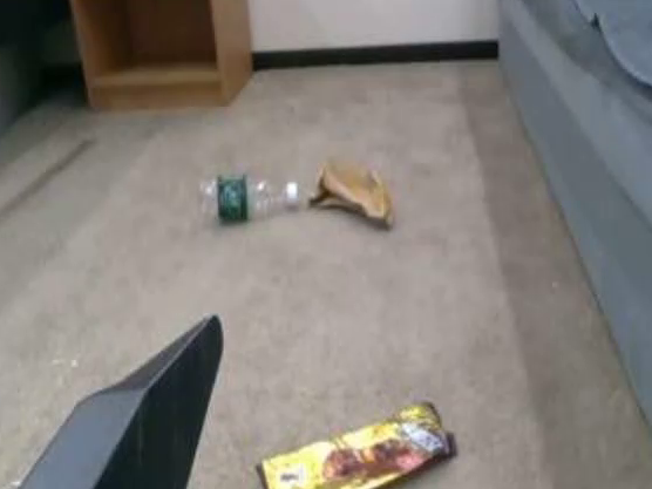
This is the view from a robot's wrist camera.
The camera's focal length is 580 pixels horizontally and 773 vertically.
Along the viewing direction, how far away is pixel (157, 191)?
123.5 centimeters

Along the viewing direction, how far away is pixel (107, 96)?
169.8 centimeters

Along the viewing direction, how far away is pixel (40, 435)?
71.8 centimeters

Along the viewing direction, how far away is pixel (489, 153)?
121.6 centimeters

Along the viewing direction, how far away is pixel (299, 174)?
122.9 centimeters

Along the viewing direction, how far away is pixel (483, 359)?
71.9 centimeters

